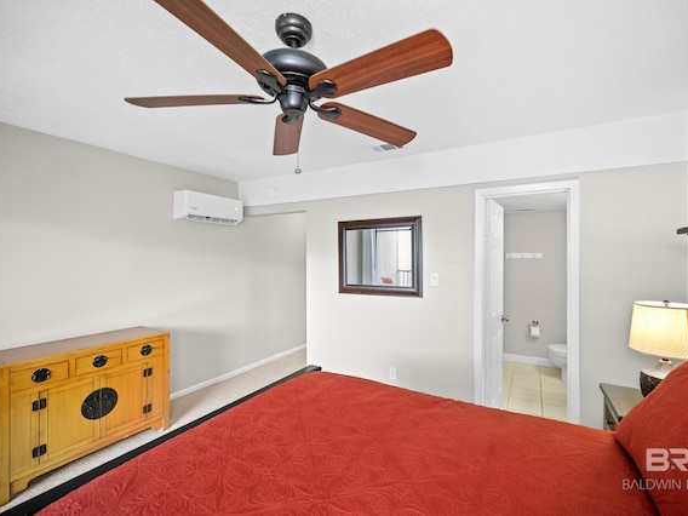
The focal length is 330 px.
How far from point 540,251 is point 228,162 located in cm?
409

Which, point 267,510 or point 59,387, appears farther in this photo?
point 59,387

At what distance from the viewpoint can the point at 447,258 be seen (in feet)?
9.75

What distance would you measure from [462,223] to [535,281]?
7.38 feet

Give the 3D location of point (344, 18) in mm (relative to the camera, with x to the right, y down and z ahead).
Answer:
(7, -976, 1334)

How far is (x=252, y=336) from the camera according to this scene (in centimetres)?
443

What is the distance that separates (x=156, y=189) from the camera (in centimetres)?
339

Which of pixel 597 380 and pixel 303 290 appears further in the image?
pixel 303 290

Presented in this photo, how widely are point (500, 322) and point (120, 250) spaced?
380 centimetres

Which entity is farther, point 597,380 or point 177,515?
point 597,380

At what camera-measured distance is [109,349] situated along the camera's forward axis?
257 centimetres

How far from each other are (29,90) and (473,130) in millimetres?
2884

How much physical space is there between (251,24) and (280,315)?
157 inches

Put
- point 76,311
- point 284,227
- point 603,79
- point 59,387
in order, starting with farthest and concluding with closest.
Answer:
point 284,227 → point 76,311 → point 59,387 → point 603,79

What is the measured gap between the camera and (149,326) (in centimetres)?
332

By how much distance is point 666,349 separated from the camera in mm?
1630

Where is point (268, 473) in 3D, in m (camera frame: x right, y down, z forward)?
(-0.26, 0.76, 1.17)

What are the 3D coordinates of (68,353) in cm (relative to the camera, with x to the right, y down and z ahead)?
(-189, 66, 236)

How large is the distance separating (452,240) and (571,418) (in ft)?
5.52

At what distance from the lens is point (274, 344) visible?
477cm

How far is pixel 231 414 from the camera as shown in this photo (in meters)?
1.60

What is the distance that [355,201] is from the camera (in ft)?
11.4

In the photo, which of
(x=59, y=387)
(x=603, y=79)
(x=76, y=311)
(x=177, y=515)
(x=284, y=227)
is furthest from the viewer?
(x=284, y=227)
